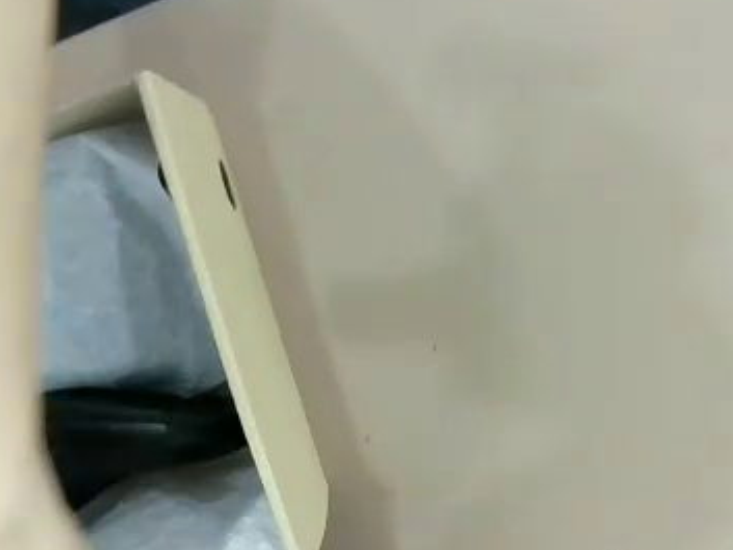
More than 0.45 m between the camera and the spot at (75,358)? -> no
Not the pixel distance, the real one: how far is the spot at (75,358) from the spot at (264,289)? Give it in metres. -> ~0.110 m
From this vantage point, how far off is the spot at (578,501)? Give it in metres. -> ~0.398 m
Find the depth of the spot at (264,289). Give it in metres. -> ~0.386 m
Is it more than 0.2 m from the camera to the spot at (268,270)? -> yes
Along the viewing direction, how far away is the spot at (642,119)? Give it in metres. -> ~0.381 m
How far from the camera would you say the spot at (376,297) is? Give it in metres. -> ~0.390 m
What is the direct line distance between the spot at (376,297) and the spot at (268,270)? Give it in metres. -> ~0.058 m
